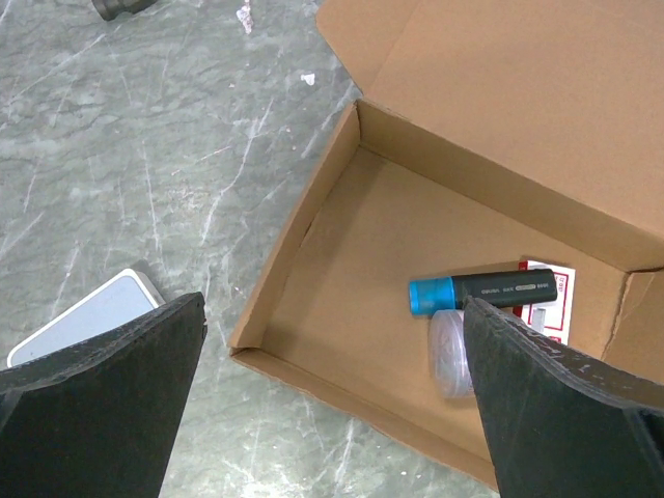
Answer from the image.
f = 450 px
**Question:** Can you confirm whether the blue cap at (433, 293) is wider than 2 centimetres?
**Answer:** Yes.

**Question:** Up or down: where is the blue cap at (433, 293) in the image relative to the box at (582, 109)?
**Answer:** Down.

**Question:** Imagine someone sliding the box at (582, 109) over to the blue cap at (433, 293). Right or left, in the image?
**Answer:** Left.

